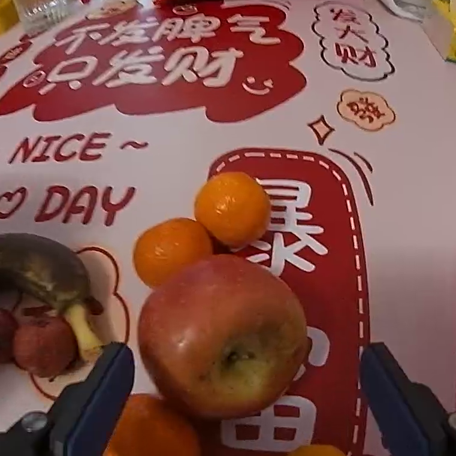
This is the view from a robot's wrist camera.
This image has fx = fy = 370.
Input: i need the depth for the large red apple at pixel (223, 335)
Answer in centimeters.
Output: 12 centimeters.
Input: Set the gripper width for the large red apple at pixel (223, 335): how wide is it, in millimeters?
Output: 61 millimeters.
